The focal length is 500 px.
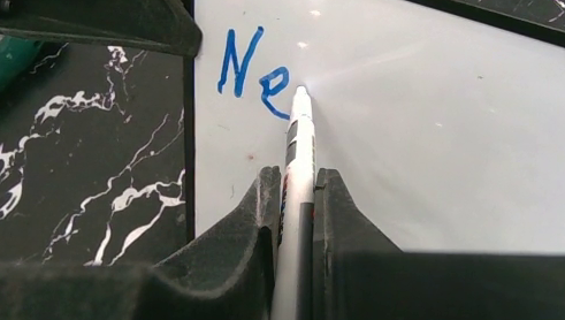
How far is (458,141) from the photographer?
182 millimetres

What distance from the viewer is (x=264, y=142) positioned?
9.03 inches

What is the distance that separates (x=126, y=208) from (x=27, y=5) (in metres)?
0.200

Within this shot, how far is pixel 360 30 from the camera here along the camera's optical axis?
0.177 meters

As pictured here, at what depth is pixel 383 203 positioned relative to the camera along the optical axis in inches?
8.47

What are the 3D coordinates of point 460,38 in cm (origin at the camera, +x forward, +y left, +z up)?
(16.1, -6.0, 4.1)

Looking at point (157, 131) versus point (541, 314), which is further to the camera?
point (157, 131)

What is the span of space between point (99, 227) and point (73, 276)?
353 mm

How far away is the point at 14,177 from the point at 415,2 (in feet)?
1.130

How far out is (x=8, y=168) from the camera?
39.8 centimetres

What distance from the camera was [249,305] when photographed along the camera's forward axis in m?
0.063

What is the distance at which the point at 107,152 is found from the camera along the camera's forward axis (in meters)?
0.386

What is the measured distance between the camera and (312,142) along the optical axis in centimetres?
16.7

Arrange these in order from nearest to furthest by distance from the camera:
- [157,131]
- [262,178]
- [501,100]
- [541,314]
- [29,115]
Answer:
1. [541,314]
2. [262,178]
3. [501,100]
4. [157,131]
5. [29,115]

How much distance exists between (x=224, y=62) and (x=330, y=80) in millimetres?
50

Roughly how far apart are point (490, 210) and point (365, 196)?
0.052 m

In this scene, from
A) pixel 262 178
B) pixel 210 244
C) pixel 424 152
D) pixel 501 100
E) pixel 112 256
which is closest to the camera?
pixel 210 244

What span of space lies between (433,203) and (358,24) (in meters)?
0.080

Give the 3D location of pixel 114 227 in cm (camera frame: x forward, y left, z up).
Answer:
(36.5, 11.6, -4.6)

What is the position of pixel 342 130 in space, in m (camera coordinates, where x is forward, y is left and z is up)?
(0.205, -0.025, 0.012)

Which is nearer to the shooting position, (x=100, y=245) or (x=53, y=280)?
(x=53, y=280)

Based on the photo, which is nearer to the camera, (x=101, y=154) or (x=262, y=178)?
(x=262, y=178)

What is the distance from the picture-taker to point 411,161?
197 millimetres
